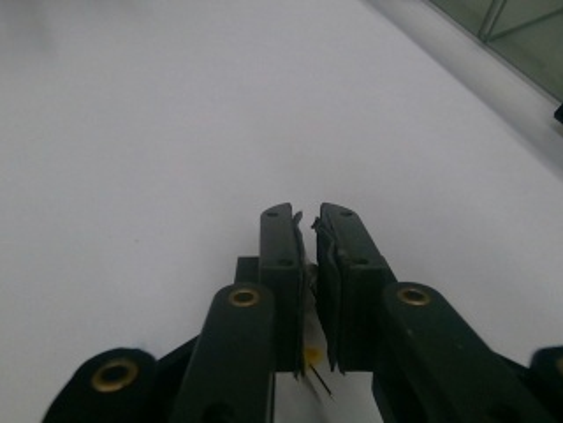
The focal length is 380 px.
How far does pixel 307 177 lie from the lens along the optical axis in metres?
0.132

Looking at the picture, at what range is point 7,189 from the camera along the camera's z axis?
0.429 feet

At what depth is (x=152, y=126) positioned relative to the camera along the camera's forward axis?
0.144m

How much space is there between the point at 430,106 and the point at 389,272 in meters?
0.096

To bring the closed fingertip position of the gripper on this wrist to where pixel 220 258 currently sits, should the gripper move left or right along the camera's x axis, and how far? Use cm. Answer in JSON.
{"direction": "left", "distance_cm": 2.5}

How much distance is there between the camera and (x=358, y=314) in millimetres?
75

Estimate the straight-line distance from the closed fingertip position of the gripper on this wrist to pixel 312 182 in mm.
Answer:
25

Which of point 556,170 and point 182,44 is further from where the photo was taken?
point 182,44

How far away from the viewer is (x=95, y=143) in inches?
5.53

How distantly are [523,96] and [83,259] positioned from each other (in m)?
0.169

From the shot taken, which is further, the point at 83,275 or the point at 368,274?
the point at 83,275

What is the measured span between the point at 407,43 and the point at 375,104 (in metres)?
0.041

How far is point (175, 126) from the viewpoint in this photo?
0.144m

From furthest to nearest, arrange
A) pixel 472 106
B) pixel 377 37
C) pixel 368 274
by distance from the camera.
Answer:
1. pixel 377 37
2. pixel 472 106
3. pixel 368 274

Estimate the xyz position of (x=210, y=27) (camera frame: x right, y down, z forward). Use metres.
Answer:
(-0.033, -0.084, 0.174)

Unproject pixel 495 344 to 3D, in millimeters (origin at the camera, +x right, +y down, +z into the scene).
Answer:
(58, 36, 104)

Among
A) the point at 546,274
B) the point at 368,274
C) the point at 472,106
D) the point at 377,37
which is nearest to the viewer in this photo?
the point at 368,274

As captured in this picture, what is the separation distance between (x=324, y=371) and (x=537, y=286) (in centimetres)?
7.0

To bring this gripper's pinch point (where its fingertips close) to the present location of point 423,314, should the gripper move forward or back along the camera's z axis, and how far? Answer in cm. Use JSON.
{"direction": "back", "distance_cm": 4.9}

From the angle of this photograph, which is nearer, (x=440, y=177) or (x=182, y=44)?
(x=440, y=177)

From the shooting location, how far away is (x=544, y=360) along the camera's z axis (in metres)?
0.056

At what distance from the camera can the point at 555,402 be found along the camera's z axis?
0.051 metres

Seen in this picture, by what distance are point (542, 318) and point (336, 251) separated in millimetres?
70

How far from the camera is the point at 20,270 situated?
0.379 ft

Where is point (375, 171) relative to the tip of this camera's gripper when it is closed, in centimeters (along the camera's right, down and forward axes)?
(2.6, -2.0, 2.0)

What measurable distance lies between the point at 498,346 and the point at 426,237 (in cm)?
3.5

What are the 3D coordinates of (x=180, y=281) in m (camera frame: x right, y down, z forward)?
(-0.030, 0.021, 0.113)
